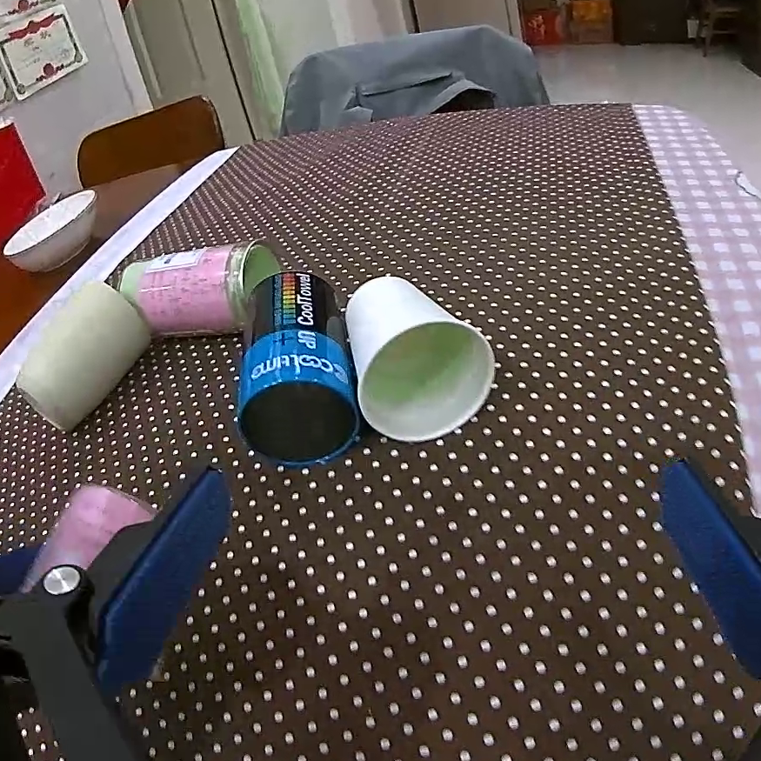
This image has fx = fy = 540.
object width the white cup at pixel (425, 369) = 3.4 in
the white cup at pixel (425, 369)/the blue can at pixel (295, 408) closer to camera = the blue can
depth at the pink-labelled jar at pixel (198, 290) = 14.0 in
